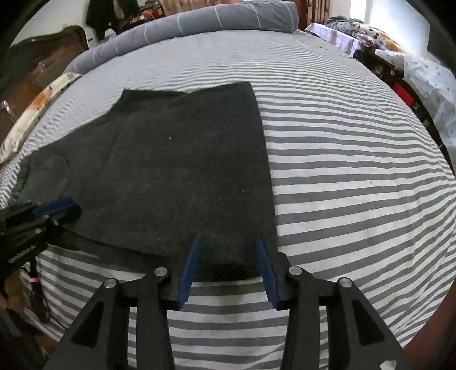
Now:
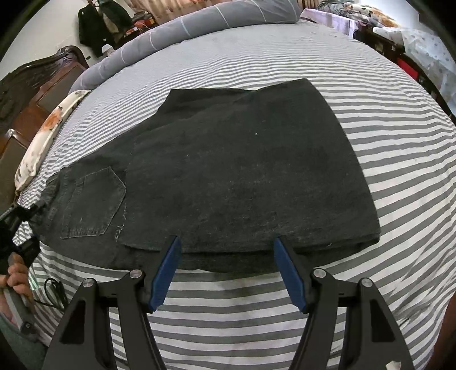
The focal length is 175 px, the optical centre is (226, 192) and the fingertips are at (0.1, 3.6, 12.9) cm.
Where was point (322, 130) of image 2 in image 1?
[239, 135]
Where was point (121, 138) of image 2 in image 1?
[79, 129]
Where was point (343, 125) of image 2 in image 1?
[276, 133]
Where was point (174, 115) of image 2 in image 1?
[122, 113]
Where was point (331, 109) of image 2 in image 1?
[263, 115]
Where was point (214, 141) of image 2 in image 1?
[135, 142]
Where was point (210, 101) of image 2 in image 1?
[150, 103]
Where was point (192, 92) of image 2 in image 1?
[139, 93]
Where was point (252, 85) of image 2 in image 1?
[196, 88]
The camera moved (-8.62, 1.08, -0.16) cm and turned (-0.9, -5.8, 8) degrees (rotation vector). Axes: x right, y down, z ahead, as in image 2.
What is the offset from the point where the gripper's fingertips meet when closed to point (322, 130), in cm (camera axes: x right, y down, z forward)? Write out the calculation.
In image 1: (239, 135)
Lens distortion: too large to triangulate
Depth ≈ 17.2 cm
Right of the camera ≈ 11.2 cm
Down from the camera ≈ -7.3 cm
From the fingertips = (right, down, depth) - fingertips = (11.2, -7.3, 17.2) - (0.1, 3.6, 12.9) = (11.1, -10.9, 4.3) cm
Between the fingers? no
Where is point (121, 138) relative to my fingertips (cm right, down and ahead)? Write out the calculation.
In image 1: (79, 129)
Lens distortion: too large to triangulate
Depth ≈ 25.6 cm
Right of the camera ≈ -18.4 cm
Down from the camera ≈ -9.6 cm
From the fingertips = (right, down, depth) - fingertips = (-18.4, -9.6, 25.6) - (0.1, 3.6, 12.9) = (-18.5, -13.2, 12.7) cm
Between the fingers? no
